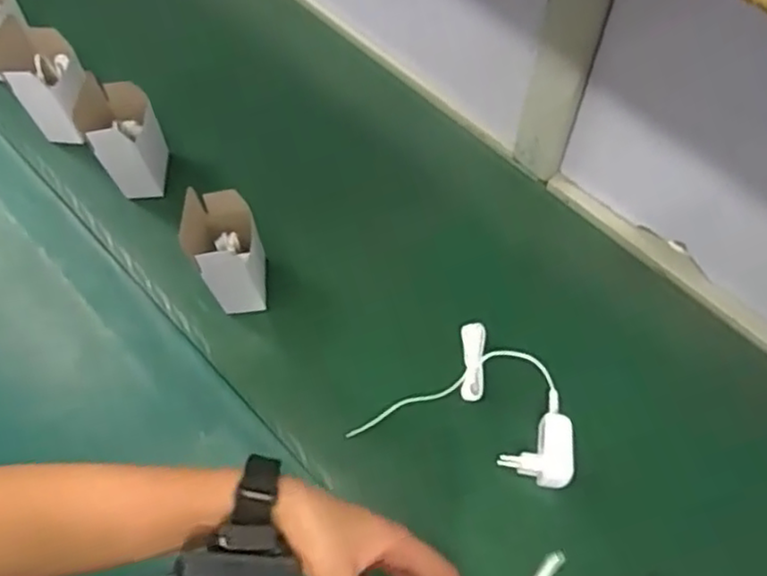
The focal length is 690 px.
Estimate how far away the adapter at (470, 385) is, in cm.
63.2
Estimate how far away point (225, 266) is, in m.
0.640
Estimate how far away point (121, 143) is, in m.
0.717
